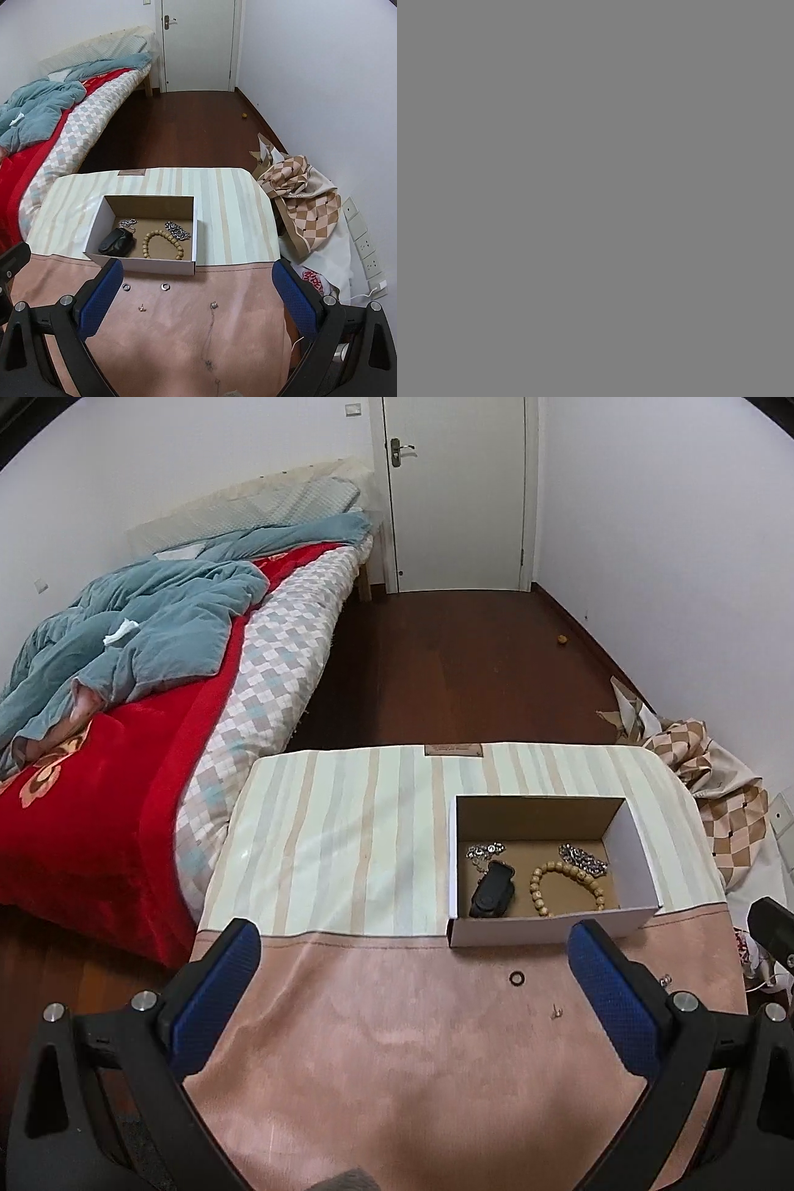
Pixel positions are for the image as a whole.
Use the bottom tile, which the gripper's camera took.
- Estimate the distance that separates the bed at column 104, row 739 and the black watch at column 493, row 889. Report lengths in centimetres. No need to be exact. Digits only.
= 64
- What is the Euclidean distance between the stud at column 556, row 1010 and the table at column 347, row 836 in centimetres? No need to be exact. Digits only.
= 27
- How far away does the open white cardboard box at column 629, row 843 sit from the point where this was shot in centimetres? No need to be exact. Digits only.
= 30
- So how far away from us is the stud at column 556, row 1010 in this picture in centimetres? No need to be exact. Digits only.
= 26
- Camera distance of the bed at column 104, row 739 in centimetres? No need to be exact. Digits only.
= 49
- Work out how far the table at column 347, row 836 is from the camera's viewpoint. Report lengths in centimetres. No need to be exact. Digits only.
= 39
